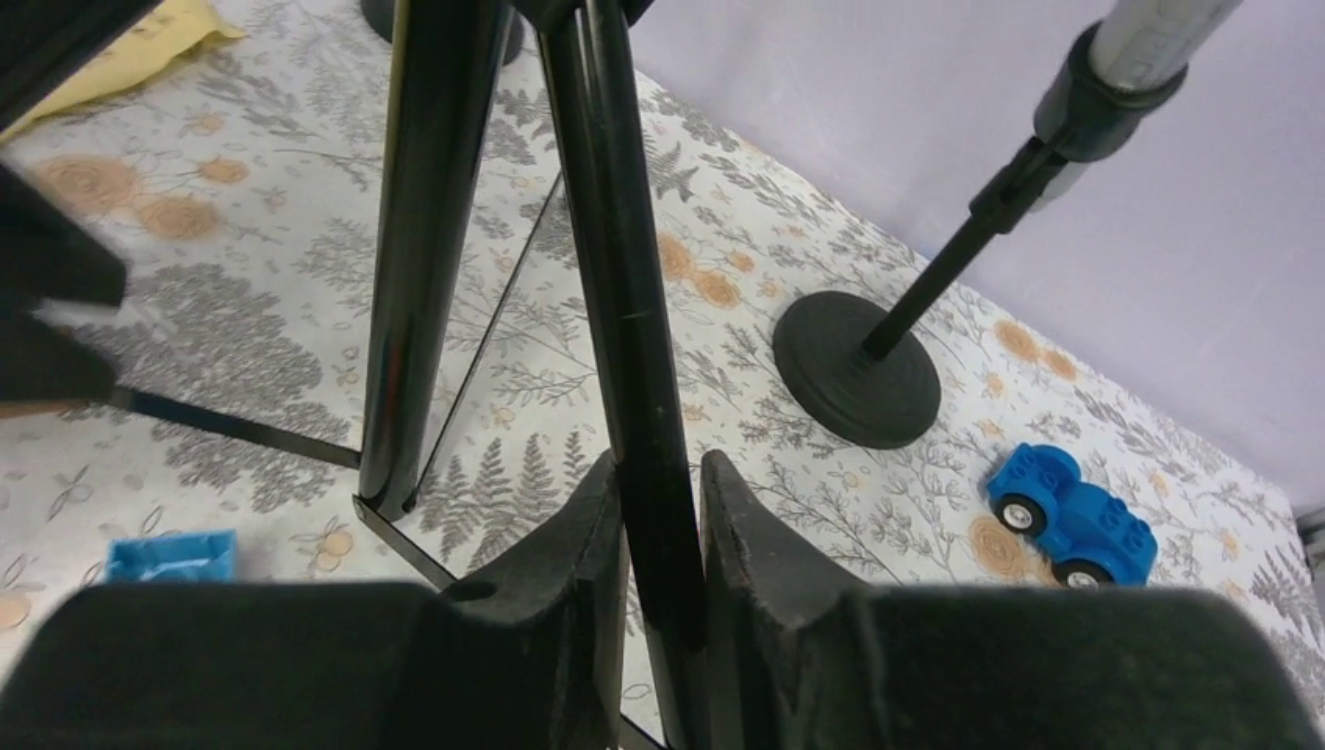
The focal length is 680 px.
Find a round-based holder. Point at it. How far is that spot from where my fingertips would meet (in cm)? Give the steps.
Where the fingertips would meet: pixel (665, 466), depth: about 14.9 cm
Round-based holder: pixel (867, 397), depth: about 39.1 cm
Ahead = object depth - fingertip depth = 39.1 - 14.9 = 24.2 cm
Right of the fingertips: about 11.6 cm
Down from the fingertips: about -1.0 cm
Straight-line distance = sqrt(ahead^2 + right^2 + down^2) = sqrt(24.2^2 + 11.6^2 + (-1.0)^2) = 26.9 cm
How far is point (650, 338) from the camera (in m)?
0.11
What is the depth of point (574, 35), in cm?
9.1
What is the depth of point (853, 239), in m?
0.52
